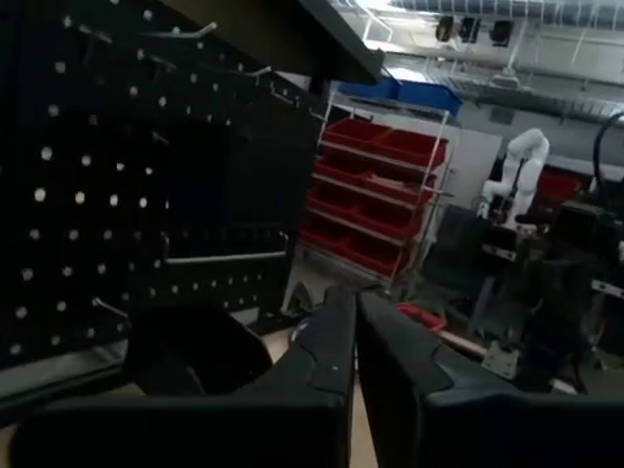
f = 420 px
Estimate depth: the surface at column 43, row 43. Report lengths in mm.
Maybe 293 millimeters.

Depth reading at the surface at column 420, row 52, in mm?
Around 4333 millimeters.

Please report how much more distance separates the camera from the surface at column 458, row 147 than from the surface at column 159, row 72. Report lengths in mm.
Estimated 3410 millimeters.

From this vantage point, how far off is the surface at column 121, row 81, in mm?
350 millimeters from the camera.

